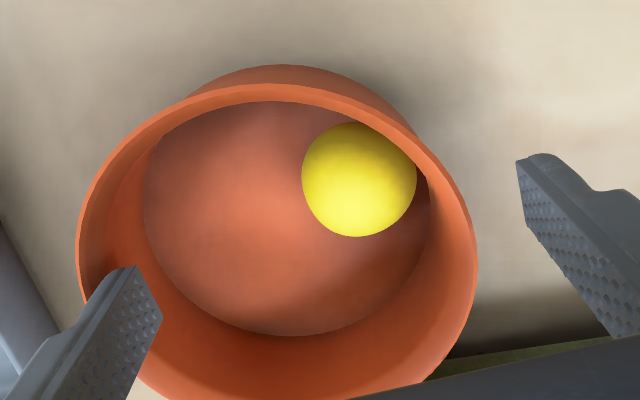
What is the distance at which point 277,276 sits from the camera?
0.20m

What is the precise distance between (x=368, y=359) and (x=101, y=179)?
0.11 meters

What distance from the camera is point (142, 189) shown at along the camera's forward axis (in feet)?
0.62

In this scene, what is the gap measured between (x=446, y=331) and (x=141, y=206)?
113 millimetres

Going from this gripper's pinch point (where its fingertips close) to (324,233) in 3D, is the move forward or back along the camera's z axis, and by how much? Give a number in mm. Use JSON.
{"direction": "forward", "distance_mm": 42}

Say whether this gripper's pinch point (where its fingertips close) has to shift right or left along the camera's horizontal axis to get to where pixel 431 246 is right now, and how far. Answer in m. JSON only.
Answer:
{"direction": "right", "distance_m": 0.037}

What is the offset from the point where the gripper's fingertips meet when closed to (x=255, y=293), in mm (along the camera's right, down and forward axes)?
(-27, 23, 53)

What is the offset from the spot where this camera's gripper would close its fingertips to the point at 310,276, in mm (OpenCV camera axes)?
(-6, 16, 49)

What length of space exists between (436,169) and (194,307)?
0.378ft

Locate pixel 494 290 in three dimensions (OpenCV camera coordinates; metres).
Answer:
(0.068, 0.035, 0.210)

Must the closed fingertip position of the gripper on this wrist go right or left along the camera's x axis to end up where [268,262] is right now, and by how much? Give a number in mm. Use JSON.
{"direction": "left", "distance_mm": 21}

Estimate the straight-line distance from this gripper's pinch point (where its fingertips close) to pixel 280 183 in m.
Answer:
0.04

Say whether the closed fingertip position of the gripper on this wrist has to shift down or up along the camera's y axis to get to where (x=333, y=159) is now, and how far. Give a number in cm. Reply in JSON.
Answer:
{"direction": "up", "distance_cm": 2.4}

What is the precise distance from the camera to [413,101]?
7.10 inches

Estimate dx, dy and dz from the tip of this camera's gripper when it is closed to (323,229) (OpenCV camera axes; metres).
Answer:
(-0.001, -0.002, 0.041)

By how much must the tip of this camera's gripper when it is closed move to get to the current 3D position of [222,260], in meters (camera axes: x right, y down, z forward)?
(-0.039, 0.010, 0.047)

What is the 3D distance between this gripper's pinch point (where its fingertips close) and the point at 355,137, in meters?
0.03

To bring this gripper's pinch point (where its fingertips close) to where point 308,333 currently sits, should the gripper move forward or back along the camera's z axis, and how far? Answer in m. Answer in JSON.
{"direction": "forward", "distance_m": 0.060}

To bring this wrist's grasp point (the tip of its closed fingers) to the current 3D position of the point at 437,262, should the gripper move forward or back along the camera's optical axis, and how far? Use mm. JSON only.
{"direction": "forward", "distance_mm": 24}

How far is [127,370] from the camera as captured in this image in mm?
138
